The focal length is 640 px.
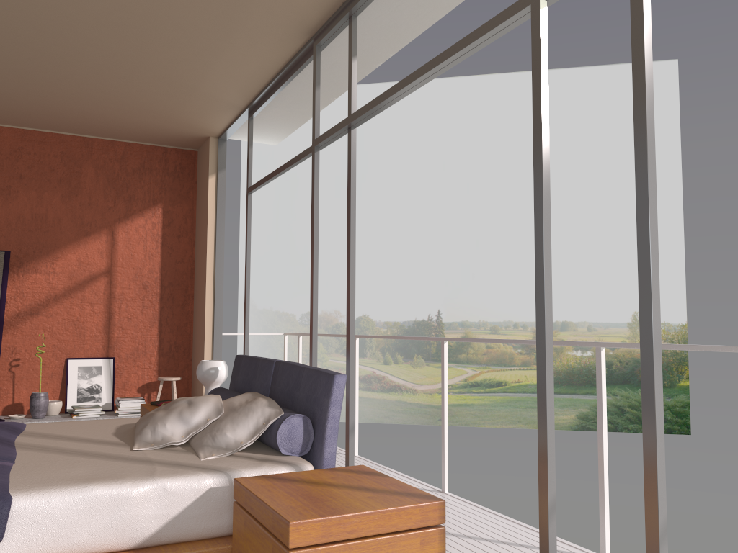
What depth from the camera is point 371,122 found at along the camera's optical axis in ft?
79.1

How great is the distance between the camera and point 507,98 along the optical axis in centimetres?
2308

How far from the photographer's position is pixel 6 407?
20.5ft

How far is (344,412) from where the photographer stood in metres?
23.5

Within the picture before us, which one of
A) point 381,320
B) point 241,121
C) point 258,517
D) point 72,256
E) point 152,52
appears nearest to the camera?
point 258,517

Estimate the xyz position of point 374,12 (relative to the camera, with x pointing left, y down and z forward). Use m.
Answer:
(-0.03, -1.69, 4.09)

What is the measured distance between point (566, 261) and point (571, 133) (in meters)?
4.54

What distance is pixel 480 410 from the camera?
883 inches

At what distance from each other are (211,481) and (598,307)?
21.1m

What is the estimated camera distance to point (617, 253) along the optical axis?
21.8 m

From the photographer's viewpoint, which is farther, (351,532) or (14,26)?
(14,26)

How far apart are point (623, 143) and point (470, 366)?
9.38m

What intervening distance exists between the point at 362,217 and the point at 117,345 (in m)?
17.6

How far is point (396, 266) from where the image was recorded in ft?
77.0

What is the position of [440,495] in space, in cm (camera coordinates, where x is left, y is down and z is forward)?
(-46, 141, 411)

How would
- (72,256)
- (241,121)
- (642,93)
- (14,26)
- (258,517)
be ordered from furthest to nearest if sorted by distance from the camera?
(72,256)
(241,121)
(14,26)
(258,517)
(642,93)

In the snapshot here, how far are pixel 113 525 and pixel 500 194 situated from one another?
21625 millimetres

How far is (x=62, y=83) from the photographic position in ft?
17.4

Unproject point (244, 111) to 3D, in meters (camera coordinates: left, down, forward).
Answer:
(1.15, -1.53, 5.91)

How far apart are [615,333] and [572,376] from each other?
2063 millimetres

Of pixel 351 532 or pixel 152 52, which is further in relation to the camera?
pixel 152 52

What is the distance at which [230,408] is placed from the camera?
3.19m

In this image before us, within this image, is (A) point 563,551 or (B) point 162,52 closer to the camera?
(A) point 563,551
